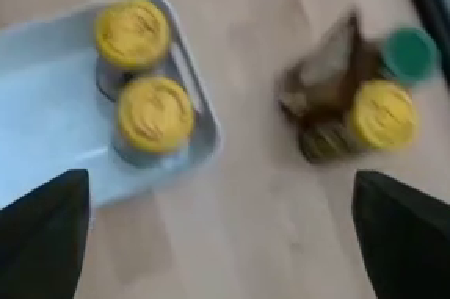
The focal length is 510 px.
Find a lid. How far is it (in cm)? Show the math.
Position in the image: (156, 105)
Edges: (118, 115), (193, 115)
Span in pixels = 193 - 118 = 75 px
Physical span: about 4.8 cm
Distance from the camera = focal length * physical span / span in pixels = 510 * 4.8 / 75 = 32.6 cm
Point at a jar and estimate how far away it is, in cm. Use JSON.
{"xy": [378, 124], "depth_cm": 34.5}
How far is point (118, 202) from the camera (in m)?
0.418
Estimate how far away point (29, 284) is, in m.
0.073
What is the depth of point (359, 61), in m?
0.350
